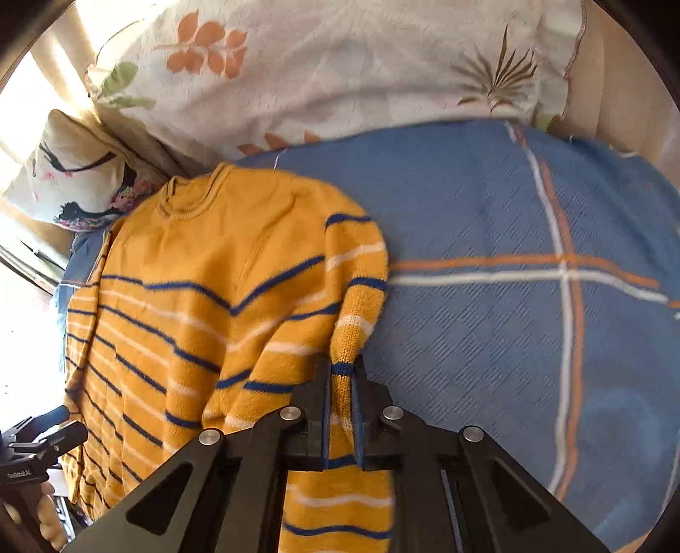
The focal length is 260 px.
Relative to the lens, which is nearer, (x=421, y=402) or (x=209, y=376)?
(x=421, y=402)

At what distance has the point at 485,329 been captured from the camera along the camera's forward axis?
0.365 ft

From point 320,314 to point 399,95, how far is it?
0.18 meters

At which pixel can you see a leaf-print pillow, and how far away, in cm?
(340,68), 14.1 cm

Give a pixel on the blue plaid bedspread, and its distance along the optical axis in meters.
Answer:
(531,319), 0.102 meters

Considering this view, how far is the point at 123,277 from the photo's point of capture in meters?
0.23

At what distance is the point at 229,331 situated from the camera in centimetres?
14.5

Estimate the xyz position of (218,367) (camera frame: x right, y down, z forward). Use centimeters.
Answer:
(-7.0, 4.4, 13.9)

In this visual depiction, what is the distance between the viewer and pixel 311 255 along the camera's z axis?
14.4 centimetres

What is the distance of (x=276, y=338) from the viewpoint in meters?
0.13

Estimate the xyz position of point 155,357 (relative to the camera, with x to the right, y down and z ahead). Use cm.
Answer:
(-15.0, 5.3, 17.3)

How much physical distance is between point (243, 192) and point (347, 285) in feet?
0.46

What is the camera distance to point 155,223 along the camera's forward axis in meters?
0.24

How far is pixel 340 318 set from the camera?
0.12 m

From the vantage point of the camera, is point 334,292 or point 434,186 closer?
point 334,292

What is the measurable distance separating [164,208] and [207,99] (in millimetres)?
144

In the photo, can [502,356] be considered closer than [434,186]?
Yes

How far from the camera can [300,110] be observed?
0.19 meters
